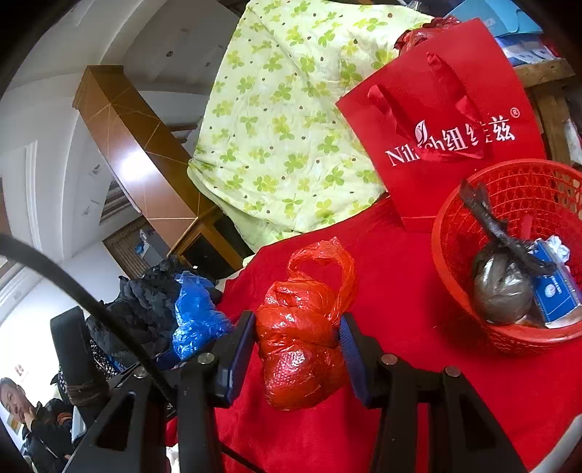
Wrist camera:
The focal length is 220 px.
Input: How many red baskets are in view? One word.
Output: One
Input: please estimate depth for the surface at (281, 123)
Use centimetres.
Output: 100.1
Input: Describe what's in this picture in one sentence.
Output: A black gripper holds a tied red plastic bag over a red surface, with a red basket of items, a large red paper bag and a pale cloth with a green leaf pattern nearby.
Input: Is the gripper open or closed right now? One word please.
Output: Open
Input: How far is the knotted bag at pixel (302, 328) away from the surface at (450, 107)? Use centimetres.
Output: 34.1
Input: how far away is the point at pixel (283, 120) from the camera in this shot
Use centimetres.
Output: 98.9
